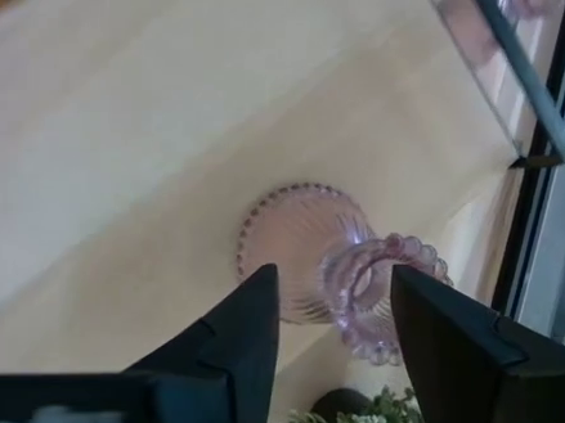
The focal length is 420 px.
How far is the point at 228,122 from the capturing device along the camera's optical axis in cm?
19.7

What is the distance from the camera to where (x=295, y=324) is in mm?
208

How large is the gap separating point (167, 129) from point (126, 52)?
3.7cm

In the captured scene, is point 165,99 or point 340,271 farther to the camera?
point 165,99

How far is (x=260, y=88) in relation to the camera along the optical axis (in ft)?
0.653

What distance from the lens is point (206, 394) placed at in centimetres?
4.8

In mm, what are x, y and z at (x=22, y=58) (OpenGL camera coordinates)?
(-107, 63, -179)

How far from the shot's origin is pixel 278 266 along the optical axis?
18.9cm

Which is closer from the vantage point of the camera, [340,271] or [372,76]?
[340,271]

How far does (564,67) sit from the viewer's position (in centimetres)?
40.5

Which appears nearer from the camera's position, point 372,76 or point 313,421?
point 372,76

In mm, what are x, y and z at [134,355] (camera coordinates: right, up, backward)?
(-68, -66, -195)

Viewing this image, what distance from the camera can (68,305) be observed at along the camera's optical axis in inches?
7.34

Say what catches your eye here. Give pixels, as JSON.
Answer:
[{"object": "pale pink glass holder", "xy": [326, 265]}]

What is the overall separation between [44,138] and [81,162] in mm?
17

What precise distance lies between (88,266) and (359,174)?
0.444ft

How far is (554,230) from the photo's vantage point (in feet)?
5.047

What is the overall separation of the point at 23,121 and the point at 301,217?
0.408 ft
